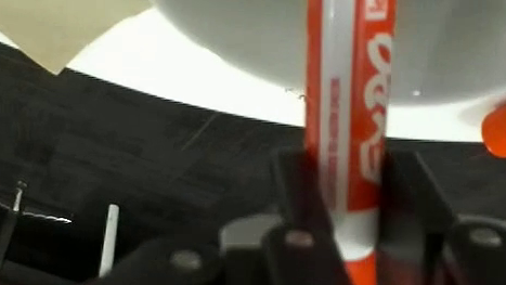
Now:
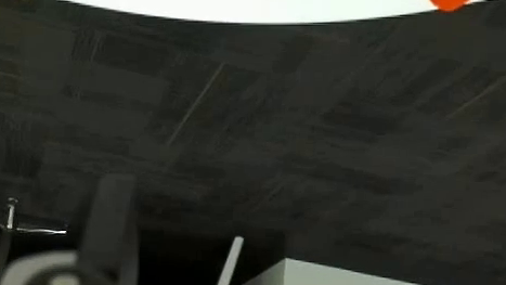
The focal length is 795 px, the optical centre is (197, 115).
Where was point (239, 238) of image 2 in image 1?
hidden
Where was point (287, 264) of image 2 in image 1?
hidden
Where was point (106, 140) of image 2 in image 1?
[121, 139]
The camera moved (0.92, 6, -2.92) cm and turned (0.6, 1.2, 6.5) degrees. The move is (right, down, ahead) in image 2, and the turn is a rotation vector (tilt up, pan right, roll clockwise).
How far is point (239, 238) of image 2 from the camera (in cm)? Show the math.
Same point in image 1: hidden, so can't triangulate
Depth ≈ 371.6 cm
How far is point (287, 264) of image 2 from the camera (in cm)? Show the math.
Same point in image 1: hidden, so can't triangulate
Depth ≈ 385.3 cm
